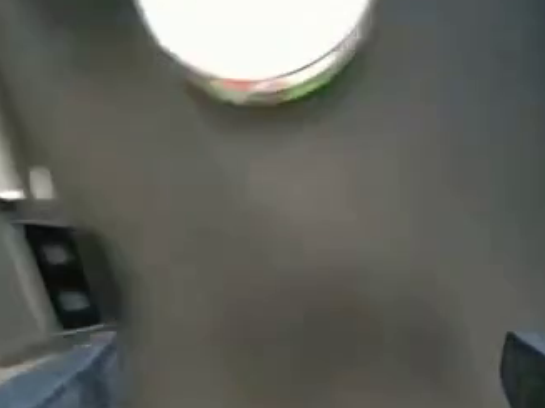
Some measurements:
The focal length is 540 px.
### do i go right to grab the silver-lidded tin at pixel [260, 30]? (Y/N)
N

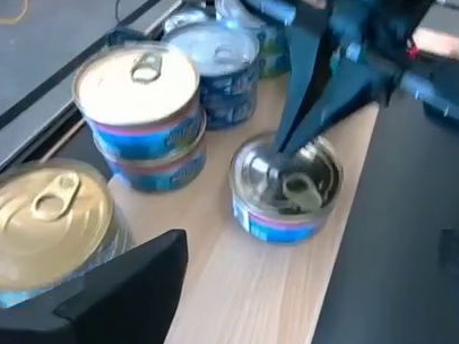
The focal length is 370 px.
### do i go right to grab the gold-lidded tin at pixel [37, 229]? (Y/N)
N

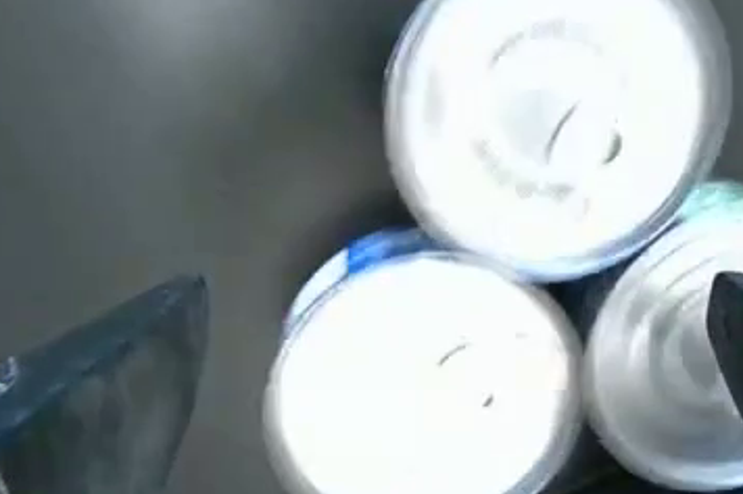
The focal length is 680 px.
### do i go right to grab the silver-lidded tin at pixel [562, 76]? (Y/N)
Y

